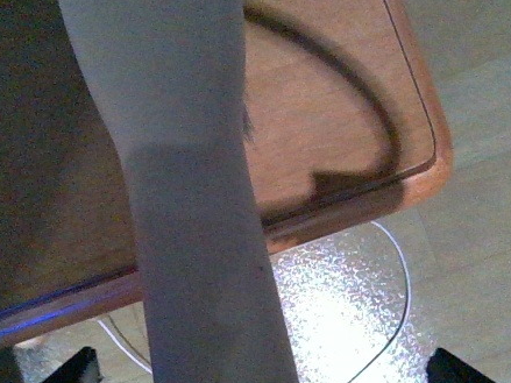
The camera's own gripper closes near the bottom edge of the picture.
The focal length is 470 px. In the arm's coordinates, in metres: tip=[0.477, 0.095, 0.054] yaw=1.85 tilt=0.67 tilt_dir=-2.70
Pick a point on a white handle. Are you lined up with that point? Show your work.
White handle: pixel (198, 268)
Where the gripper would land if lowered vertically: (258, 365)
Offset right in the image ≈ -0.011 m
Offset up in the image ≈ 0.019 m
Image right, in the arm's axes = (cos(yaw), sin(yaw)) = (cos(1.85), sin(1.85)) = (-0.276, 0.961)
Image up, in the arm's axes = (-sin(yaw), cos(yaw)) = (-0.961, -0.276)
Move = offset right × image right + offset up × image up = -0.011 × (-0.276, 0.961) + 0.019 × (-0.961, -0.276) = (-0.015, -0.016) m
Goal = tip + move = (0.477, 0.095) + (-0.015, -0.016) = (0.462, 0.079) m
Length of the move = √((-0.015)² + (-0.016)²) = 0.022 m
Lined up (within 0.02 m)? 0.022 ≥ 0.02, so no
